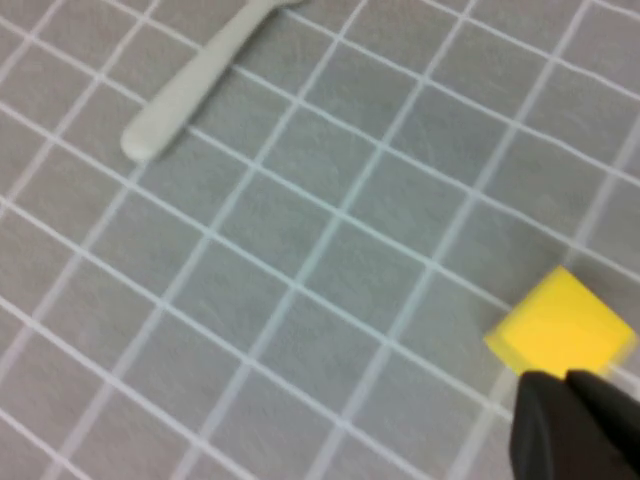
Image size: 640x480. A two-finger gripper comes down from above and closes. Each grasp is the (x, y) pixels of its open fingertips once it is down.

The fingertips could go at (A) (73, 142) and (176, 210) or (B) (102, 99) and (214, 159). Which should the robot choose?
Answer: B

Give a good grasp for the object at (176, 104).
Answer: [[134, 103], [195, 135]]

